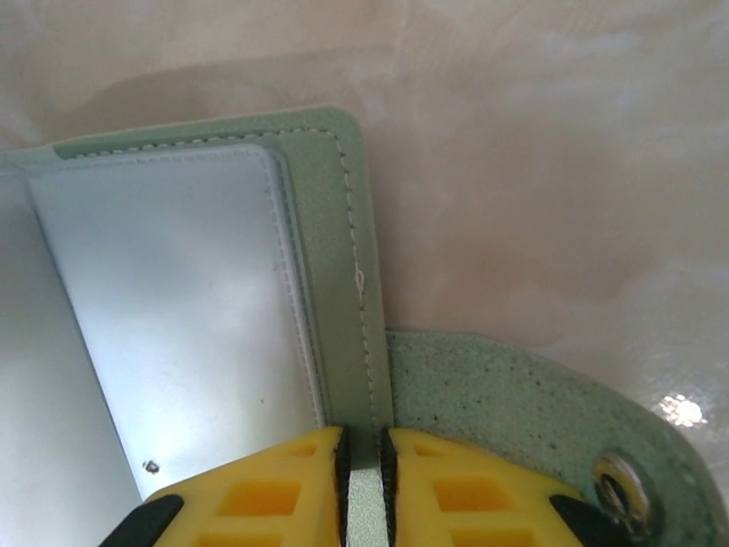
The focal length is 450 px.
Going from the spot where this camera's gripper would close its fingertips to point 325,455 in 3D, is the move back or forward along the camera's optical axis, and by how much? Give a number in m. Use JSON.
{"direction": "back", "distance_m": 0.017}

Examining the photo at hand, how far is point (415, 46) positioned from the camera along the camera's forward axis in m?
0.072

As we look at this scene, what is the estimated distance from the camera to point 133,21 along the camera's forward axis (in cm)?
8.5

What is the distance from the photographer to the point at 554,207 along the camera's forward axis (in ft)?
0.237

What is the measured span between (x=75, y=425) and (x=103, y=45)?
9.0cm

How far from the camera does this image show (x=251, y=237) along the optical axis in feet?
0.279

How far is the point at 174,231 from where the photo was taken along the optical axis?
89mm

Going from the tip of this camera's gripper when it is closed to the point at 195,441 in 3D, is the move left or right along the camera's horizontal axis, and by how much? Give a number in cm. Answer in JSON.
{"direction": "left", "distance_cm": 4.1}

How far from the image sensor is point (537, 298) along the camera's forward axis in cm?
7.7

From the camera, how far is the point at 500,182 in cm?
7.4

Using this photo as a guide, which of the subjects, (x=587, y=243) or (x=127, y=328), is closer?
(x=587, y=243)

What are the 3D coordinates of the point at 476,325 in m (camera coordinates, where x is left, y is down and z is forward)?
(-0.020, 0.009, 0.082)

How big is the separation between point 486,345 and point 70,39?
0.338ft

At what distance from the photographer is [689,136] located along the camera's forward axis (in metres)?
0.064

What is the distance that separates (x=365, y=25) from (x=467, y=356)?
0.195 ft

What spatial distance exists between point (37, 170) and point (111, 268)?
0.088ft

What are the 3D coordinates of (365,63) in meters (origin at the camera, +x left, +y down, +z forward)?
(0.000, -0.036, 0.075)

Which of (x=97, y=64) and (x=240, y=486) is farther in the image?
(x=97, y=64)

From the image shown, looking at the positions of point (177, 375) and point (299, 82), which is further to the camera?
point (177, 375)

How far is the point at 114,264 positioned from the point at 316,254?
0.048 metres

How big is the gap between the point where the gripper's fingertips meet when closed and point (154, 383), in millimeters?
52

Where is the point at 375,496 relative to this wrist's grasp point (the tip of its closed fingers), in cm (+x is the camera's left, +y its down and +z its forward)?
(-0.2, 1.2, 0.3)

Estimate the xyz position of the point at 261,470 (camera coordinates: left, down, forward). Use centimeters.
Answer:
(1.7, 3.1, 7.2)

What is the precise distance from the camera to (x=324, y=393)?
0.089 m

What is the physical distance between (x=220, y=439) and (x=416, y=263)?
0.204 ft
